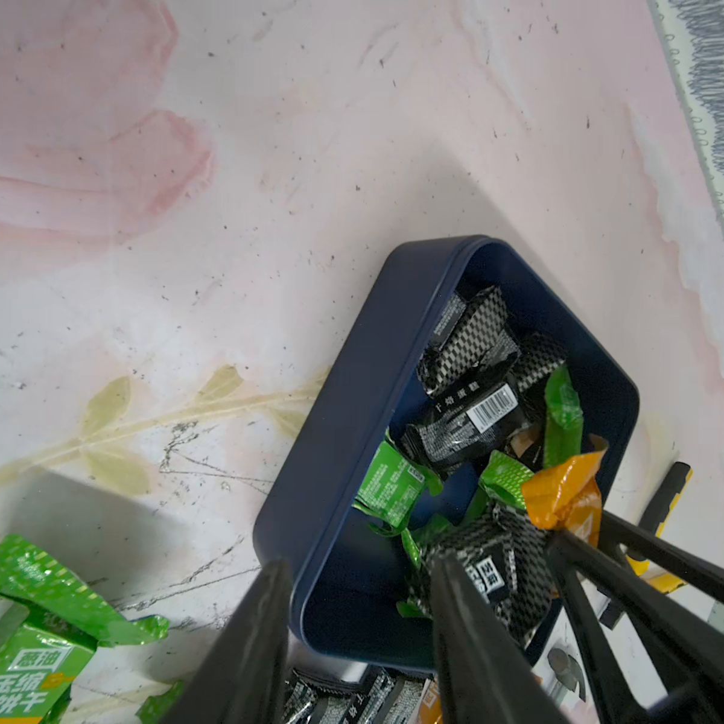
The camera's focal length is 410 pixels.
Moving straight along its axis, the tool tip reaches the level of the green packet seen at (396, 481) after 10.5 centimeters.
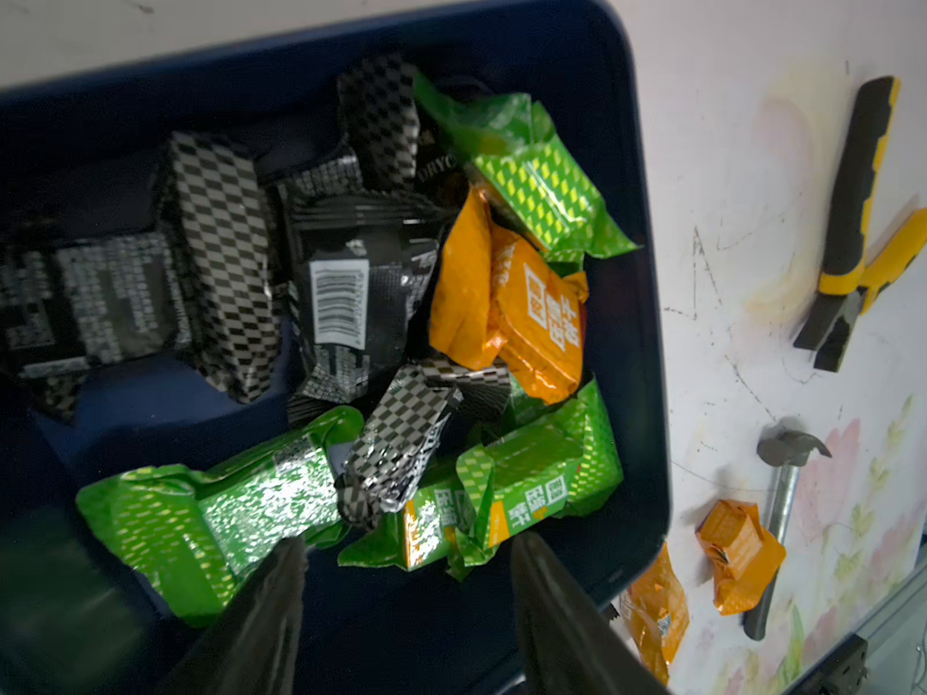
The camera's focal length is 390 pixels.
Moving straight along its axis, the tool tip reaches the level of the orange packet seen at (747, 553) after 11.6 centimeters.
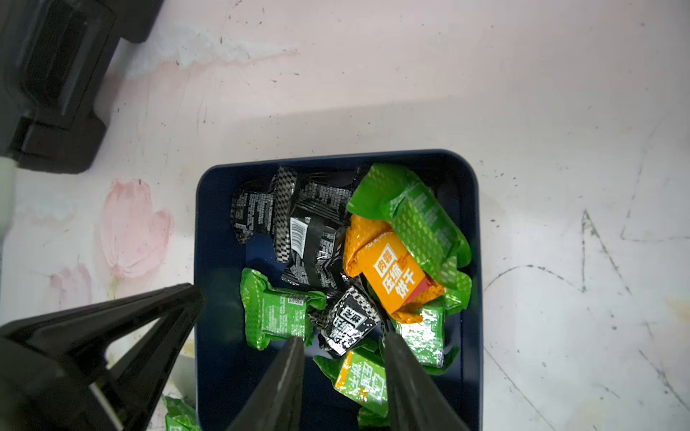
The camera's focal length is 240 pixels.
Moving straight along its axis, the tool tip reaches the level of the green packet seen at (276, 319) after 7.6 centimeters.
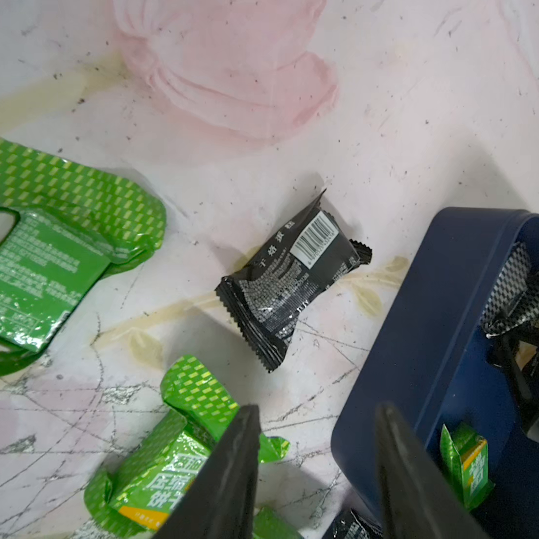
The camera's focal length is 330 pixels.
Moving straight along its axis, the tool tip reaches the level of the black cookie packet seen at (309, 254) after 8.0 centimeters.
